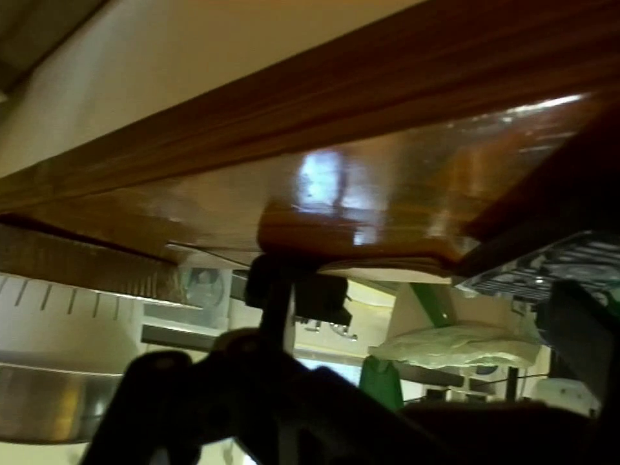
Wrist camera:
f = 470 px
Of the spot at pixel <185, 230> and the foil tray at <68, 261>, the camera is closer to the spot at pixel <185, 230>.
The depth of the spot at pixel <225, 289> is 132.1 cm.
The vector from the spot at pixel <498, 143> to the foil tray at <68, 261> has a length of 55.1 cm.
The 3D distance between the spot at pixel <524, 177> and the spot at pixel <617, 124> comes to 4.7 cm.
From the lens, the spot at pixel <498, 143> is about 15.4 cm away.
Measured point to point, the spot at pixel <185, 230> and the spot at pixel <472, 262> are 28.1 cm apart.
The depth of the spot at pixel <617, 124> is 12.9 cm.
